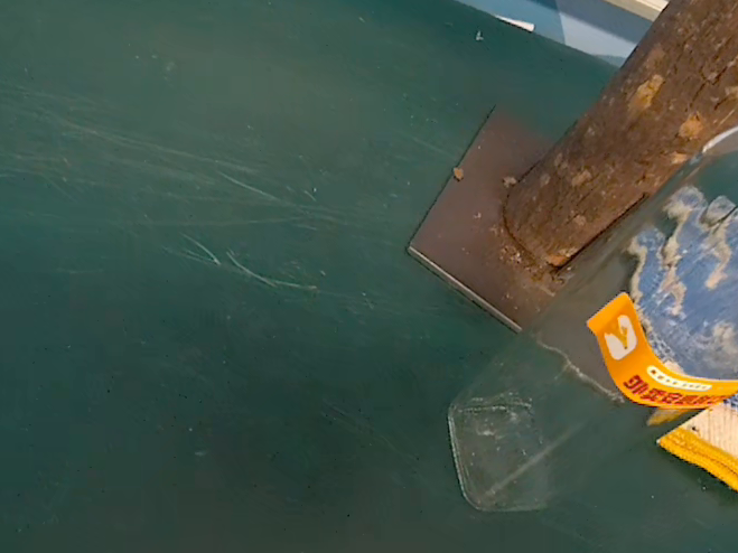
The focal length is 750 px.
Tell me how far into the scene the point at column 558, row 396 sits, measured from the camera.
=> approximately 27.0 cm
Say the depth of the point at column 119, row 56.
=> approximately 38.5 cm
How far away does the point at column 728, row 177 sit from the point where this was shot?
=> approximately 20.5 cm
At what distance from the camera does the point at column 559, row 408 appear?
=> approximately 27.2 cm
From the camera's point of view, which is nearer: the point at column 502, row 251 or the point at column 91, row 264?
=> the point at column 91, row 264
For this image, determine the depth of the point at column 96, row 146.
=> approximately 35.3 cm
